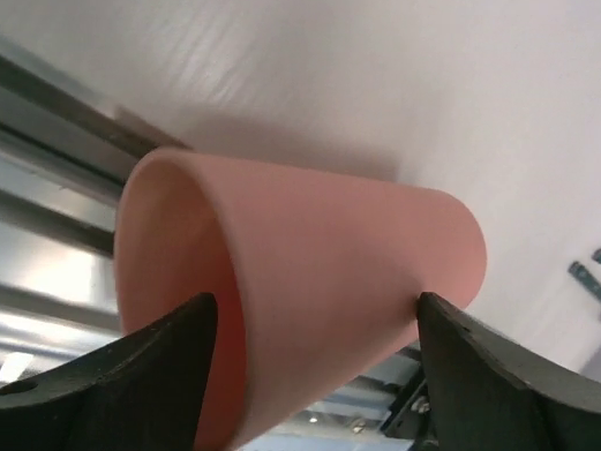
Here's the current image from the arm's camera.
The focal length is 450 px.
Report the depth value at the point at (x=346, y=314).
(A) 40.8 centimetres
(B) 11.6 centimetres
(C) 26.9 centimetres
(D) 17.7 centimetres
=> B
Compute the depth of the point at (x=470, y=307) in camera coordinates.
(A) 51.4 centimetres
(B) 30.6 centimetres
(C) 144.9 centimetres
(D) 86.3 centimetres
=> B
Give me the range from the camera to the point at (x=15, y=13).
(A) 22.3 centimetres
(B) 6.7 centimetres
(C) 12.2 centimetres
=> C
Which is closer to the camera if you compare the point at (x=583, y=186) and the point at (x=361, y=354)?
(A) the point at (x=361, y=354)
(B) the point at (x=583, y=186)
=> A
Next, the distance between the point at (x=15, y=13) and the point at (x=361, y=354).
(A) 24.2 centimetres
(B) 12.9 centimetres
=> B
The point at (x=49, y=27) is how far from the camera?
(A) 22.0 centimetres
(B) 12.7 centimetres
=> B
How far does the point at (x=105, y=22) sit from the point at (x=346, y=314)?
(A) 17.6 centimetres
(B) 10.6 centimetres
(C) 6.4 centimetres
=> B
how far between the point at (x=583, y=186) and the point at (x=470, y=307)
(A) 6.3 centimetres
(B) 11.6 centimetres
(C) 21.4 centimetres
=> B
